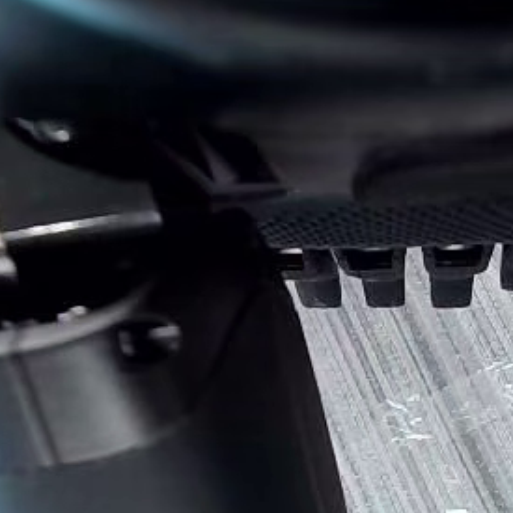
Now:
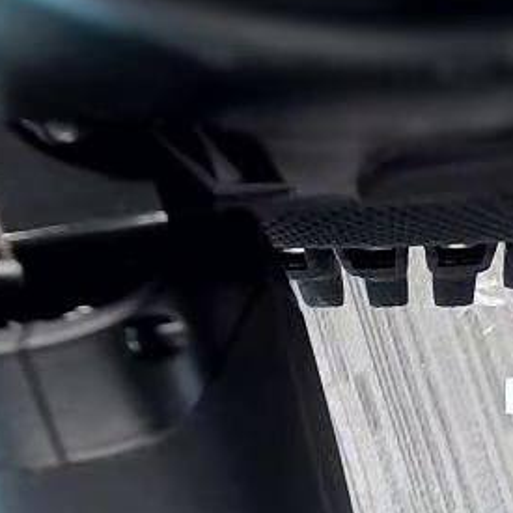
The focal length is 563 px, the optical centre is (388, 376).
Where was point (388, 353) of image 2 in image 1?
hidden
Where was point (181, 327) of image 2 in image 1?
on the gripper
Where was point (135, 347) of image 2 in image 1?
on the gripper
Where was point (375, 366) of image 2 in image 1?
hidden
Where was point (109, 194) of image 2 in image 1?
on the gripper
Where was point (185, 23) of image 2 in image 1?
on the gripper
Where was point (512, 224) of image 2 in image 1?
on the gripper
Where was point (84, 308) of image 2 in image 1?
on the gripper
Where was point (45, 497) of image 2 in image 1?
on the gripper
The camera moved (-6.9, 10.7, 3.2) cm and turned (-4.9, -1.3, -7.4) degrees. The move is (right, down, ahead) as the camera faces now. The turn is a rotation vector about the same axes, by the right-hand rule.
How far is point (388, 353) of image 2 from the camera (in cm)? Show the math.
Same point in image 1: hidden, so can't triangulate
Depth ~ 68.5 cm
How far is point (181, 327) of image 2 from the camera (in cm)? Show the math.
Same point in image 1: it moves with the camera, so can't triangulate
Depth ~ 4.8 cm
